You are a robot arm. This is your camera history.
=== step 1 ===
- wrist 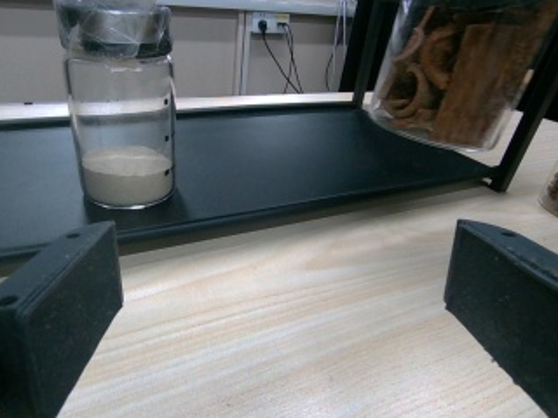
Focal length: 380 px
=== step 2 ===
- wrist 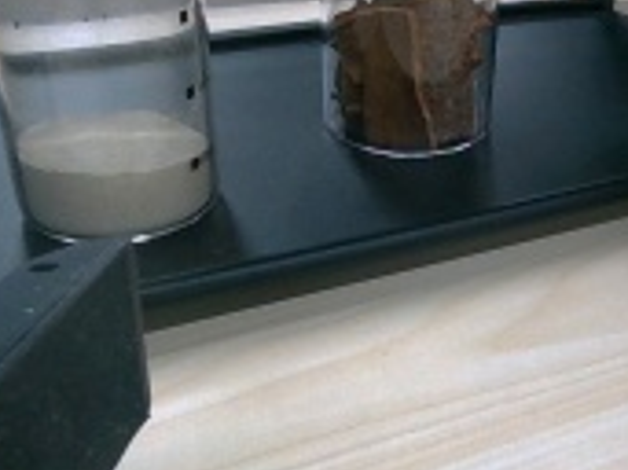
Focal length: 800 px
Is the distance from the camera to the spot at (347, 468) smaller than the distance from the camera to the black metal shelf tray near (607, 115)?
Yes.
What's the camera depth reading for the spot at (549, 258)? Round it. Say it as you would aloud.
Twenty-four centimetres.
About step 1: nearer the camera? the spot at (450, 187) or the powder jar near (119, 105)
The powder jar near (119, 105).
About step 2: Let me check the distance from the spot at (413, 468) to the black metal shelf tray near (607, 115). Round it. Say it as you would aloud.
Twenty centimetres.
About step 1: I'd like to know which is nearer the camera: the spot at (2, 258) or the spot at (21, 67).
The spot at (2, 258).
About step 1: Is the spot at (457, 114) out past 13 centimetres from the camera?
Yes.
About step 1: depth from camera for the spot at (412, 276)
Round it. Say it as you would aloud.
Twenty-two centimetres.
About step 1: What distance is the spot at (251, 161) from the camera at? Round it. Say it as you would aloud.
Thirty centimetres.
